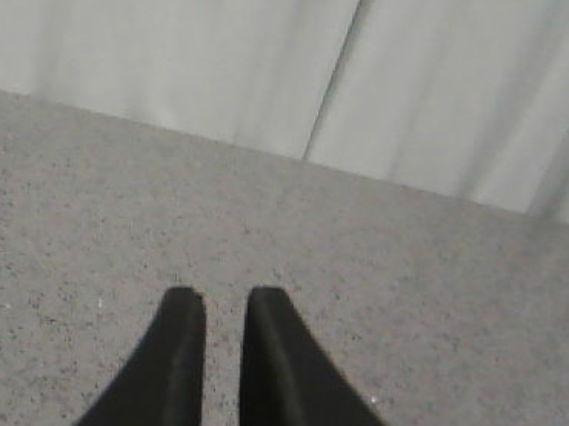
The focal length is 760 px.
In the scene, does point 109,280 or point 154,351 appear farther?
point 109,280

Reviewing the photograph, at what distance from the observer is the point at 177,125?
689mm

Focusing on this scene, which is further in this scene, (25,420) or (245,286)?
(245,286)

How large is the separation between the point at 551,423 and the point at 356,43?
1.148ft

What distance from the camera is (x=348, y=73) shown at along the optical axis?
0.697m

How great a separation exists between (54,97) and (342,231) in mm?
278

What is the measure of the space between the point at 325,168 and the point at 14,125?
0.295 metres

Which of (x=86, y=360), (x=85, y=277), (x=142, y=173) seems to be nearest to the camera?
(x=86, y=360)

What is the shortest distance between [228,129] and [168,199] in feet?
0.512

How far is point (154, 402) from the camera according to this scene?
0.082 m

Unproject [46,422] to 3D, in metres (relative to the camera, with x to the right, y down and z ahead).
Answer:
(-0.107, 0.093, 0.349)

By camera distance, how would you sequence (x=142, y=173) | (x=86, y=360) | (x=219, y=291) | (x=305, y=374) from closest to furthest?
(x=305, y=374) → (x=86, y=360) → (x=219, y=291) → (x=142, y=173)

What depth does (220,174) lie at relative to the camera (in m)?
0.637

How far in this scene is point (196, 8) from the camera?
0.639 meters

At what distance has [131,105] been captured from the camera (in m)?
0.676

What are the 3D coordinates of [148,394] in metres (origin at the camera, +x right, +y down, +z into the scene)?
(-0.015, 0.019, 0.083)

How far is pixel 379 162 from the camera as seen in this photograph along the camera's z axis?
0.757m

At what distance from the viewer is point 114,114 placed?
672 mm

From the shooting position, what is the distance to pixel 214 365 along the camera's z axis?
0.425 meters

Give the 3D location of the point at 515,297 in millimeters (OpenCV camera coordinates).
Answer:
(185, 66, 643)

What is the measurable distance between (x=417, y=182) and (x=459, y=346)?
10.97 inches

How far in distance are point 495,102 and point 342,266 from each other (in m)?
0.301
